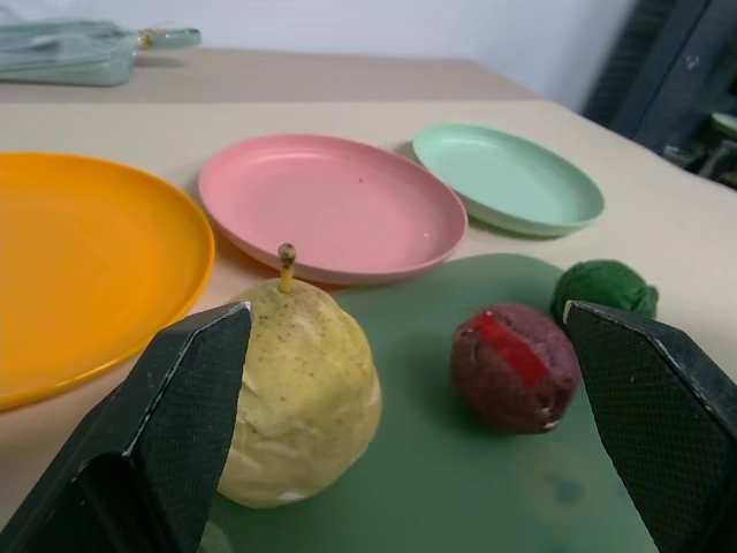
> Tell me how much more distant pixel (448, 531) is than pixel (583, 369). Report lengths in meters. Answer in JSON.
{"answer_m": 0.081}
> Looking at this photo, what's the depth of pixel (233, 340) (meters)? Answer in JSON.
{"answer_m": 0.088}
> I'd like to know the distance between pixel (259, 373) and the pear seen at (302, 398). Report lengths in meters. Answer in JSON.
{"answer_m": 0.014}
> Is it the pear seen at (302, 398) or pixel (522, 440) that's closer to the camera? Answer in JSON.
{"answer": "pear seen at (302, 398)"}
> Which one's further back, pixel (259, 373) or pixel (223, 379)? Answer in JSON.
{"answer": "pixel (259, 373)"}
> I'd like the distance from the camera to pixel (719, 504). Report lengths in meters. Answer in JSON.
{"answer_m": 0.061}
